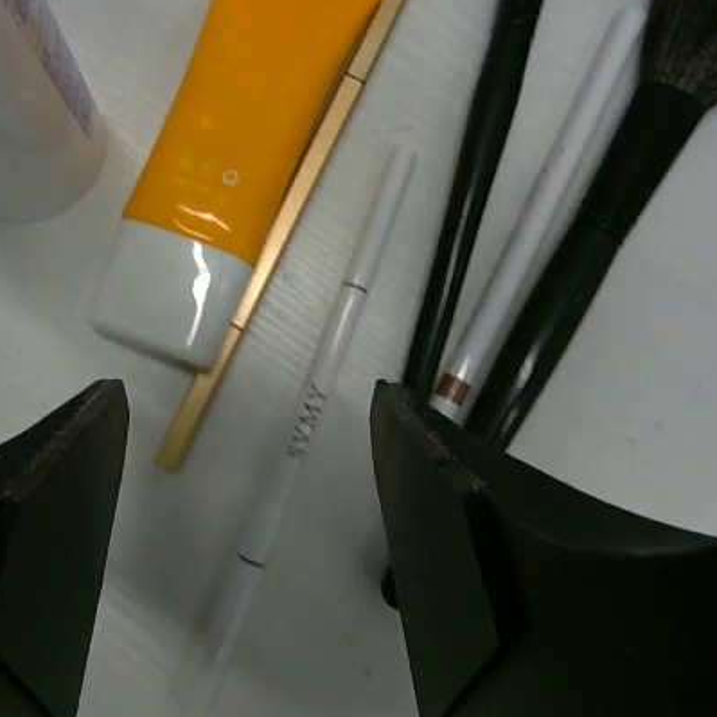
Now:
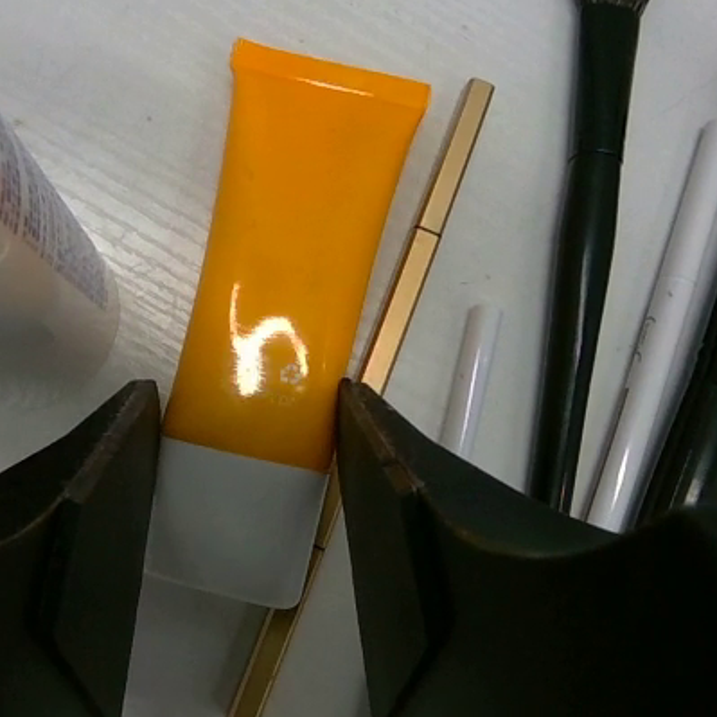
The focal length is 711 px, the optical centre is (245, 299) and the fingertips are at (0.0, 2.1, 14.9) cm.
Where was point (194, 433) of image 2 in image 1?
[148, 216]
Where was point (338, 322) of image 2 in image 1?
[278, 147]
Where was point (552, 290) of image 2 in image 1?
[462, 140]
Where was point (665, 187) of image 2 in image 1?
[573, 63]
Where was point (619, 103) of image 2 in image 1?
out of view
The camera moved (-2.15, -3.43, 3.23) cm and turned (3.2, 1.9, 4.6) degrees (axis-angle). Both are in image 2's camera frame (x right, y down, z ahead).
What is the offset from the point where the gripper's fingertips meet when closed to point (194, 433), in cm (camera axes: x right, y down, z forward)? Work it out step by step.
Match in image 1: (148, 216)
Lens distortion: small
Without the rotation = (148, 216) rotated by (-3.2, -1.9, -4.6) degrees = (120, 265)
Parallax in y = 265 - 433 = -168 px
Pixels from centre = 265 - 299 = -34 px
Depth = (focal length × move down - pixels from centre × move ahead) / parallax = (711 × (-3.43) - (-34) × 3.23) / (-168) = (-2438.73 - (-109.82)) / (-168) = -2328.91 / (-168) = 13.9 cm
Right of the camera = (x - centre x) × depth / focal length = (194 - 245) × 13.9 / 711 = -1.0 cm
Down from the camera = (y - centre y) × depth / focal length = (433 - 299) × 13.9 / 711 = 2.6 cm
Offset = (right, down, depth) - fingertips = (-1.0, 2.6, 13.9) - (0.0, 2.1, 14.9) = (-1.0, 0.5, -1.0) cm
Would closing now pinch that exact spot? yes
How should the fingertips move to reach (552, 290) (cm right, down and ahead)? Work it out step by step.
Match in image 1: (462, 140)
Lens distortion: small
Without the rotation = (462, 140) rotated by (-3.2, -1.9, -4.6) degrees = (423, 167)
Parallax in x = 423 - 552 = -129 px
Pixels from centre = 423 - 245 = 178 px
Depth = (focal length × move right - pixels from centre × move ahead) / parallax = (711 × (-2.15) - 178 × 3.23) / (-129) = (-1528.65 - 574.94) / (-129) = -2103.59 / (-129) = 16.3 cm
Right of the camera = (x - centre x) × depth / focal length = (552 - 245) × 16.3 / 711 = 7.0 cm
Down from the camera = (y - centre y) × depth / focal length = (290 - 299) × 16.3 / 711 = -0.2 cm
Offset = (right, down, depth) - fingertips = (7.0, -0.2, 16.3) - (0.0, 2.1, 14.9) = (7.0, -2.3, 1.4) cm
Would closing now pinch that exact spot? no
